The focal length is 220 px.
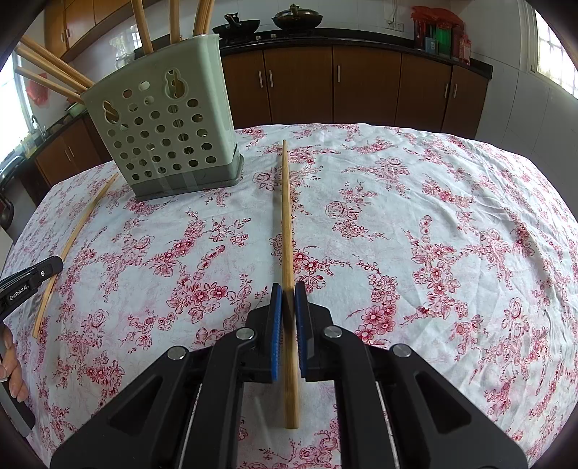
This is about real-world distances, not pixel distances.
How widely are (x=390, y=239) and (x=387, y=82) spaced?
4.187 feet

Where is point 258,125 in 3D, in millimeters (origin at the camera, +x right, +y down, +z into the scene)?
(-181, -649, 1208)

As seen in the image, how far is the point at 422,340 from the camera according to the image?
0.10 meters

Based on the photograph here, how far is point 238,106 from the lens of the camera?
111.0 centimetres

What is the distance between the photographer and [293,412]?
0.08m

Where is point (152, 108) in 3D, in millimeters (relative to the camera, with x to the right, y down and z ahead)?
(-106, -99, 130)

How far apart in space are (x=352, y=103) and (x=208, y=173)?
3.988ft

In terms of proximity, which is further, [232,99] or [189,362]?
[232,99]

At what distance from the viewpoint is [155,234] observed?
16.6 cm

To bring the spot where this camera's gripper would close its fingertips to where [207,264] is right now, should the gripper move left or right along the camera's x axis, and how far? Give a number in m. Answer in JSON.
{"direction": "left", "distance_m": 0.056}

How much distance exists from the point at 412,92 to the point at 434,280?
4.504 ft

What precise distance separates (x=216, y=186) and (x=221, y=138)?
49 millimetres

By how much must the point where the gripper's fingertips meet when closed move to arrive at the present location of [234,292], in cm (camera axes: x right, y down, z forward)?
(-3.3, -0.2, 0.0)

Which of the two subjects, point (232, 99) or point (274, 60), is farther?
point (232, 99)

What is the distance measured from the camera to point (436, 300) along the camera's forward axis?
11.1 cm

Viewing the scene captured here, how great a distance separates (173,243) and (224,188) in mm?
70

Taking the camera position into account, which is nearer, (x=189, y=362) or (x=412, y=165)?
(x=189, y=362)

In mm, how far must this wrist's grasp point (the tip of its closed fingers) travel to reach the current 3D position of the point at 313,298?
14

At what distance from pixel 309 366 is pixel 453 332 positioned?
3.78 inches

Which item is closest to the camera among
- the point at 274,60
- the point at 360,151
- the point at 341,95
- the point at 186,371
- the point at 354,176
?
the point at 186,371

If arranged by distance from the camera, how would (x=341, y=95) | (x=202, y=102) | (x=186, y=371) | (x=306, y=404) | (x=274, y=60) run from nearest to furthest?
1. (x=186, y=371)
2. (x=306, y=404)
3. (x=202, y=102)
4. (x=274, y=60)
5. (x=341, y=95)

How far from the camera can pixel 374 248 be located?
142 mm

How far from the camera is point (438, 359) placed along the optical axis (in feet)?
0.29

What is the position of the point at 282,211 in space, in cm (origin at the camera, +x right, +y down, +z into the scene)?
(-0.5, -1.7, 16.6)

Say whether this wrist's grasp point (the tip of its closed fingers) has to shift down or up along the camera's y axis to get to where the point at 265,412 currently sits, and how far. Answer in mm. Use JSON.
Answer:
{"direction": "down", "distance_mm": 50}

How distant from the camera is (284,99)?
1.09 meters

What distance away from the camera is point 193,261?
0.14 meters
